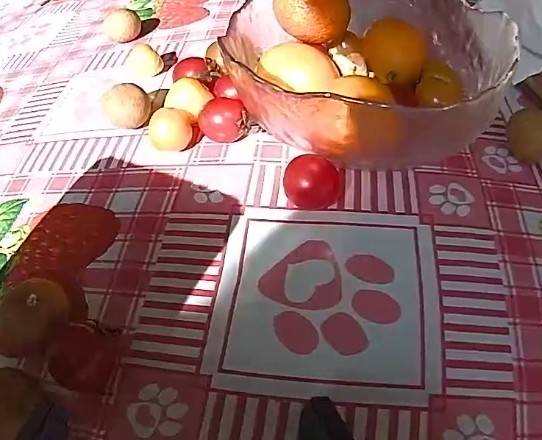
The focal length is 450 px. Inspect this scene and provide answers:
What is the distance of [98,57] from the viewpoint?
0.919 feet

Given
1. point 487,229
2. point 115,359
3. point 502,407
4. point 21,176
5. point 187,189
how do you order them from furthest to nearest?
point 21,176
point 187,189
point 487,229
point 115,359
point 502,407

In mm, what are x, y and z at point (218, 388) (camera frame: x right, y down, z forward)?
(-15, 51, 129)

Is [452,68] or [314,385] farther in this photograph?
[452,68]

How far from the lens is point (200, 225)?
171 mm

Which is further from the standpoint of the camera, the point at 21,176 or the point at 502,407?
the point at 21,176

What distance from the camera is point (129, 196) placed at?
18.7 centimetres

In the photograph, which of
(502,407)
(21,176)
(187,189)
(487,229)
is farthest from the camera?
(21,176)

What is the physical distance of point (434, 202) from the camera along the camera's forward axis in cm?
17.0

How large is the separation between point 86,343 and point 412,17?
0.209 meters

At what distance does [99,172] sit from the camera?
200 mm

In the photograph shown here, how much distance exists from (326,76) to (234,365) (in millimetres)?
119

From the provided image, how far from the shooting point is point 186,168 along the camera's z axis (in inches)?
7.65

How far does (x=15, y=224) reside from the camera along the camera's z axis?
7.26 inches

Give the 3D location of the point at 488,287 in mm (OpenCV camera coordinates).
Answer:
(77, 20, 144)

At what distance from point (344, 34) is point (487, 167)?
0.285 feet

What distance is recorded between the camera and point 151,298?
5.98 inches

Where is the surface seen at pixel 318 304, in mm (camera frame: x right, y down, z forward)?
(16, 27, 146)

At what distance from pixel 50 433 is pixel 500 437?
0.410 ft

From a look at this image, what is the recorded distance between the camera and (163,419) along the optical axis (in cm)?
12.3

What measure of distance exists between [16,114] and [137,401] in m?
0.211

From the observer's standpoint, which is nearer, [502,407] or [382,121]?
[502,407]

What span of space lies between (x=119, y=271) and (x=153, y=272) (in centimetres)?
1.4
